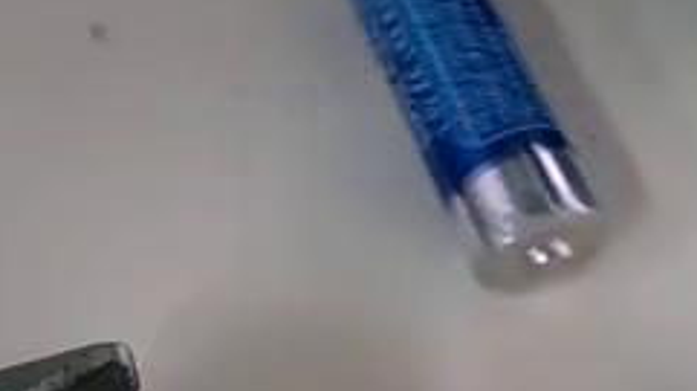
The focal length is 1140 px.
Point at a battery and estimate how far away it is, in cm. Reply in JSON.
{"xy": [490, 140], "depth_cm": 10.8}
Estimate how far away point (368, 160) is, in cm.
11.7
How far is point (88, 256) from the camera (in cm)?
11.2
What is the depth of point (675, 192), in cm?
11.5
